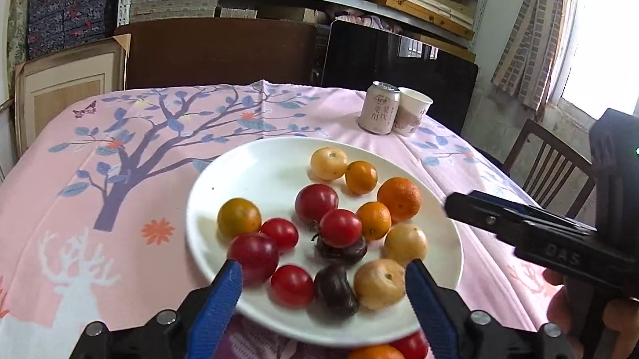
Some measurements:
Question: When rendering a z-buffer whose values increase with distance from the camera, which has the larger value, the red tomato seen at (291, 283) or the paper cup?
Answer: the paper cup

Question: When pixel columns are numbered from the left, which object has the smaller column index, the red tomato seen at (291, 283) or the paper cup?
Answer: the red tomato

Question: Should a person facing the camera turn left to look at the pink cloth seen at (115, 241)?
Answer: no

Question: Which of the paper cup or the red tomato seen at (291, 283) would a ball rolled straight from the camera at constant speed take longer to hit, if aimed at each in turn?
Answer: the paper cup

